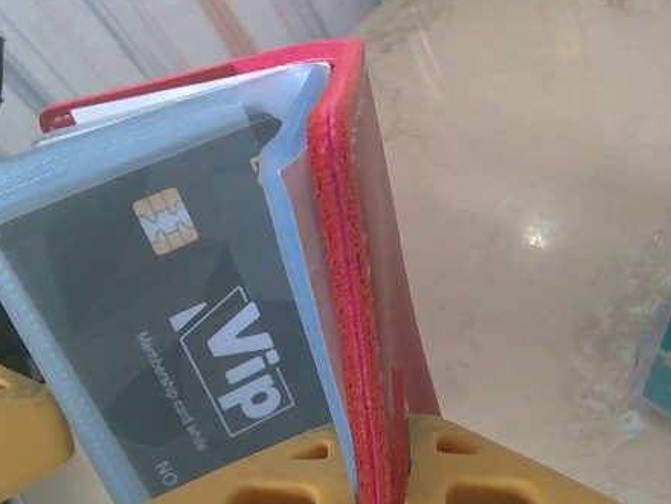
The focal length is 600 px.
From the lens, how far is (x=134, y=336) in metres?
0.12

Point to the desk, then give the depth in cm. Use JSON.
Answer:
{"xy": [583, 115], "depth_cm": 49.4}

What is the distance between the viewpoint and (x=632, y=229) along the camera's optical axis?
40.3 centimetres

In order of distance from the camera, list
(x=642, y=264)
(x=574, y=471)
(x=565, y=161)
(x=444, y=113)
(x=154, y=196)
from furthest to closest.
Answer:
1. (x=444, y=113)
2. (x=565, y=161)
3. (x=642, y=264)
4. (x=574, y=471)
5. (x=154, y=196)

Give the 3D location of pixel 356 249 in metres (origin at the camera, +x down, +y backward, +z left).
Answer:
(0.000, -0.061, -0.002)

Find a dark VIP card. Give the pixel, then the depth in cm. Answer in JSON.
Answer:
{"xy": [186, 329], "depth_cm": 12.1}

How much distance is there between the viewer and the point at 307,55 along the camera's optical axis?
11.6 cm

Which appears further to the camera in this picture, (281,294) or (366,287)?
(281,294)

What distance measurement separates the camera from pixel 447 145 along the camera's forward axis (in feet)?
1.80

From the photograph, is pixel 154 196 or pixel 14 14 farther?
pixel 14 14

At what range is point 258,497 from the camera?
7.4 centimetres

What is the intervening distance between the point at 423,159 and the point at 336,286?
0.51m

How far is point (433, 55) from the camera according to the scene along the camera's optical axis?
65.7cm

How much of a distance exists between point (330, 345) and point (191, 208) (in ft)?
0.20

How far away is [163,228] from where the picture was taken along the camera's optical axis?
0.374 ft

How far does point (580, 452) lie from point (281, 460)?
11.92 inches

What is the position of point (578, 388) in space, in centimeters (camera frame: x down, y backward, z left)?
(8.2, -35.3, -14.6)

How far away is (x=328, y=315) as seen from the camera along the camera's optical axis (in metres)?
0.06

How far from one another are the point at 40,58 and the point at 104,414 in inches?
24.29
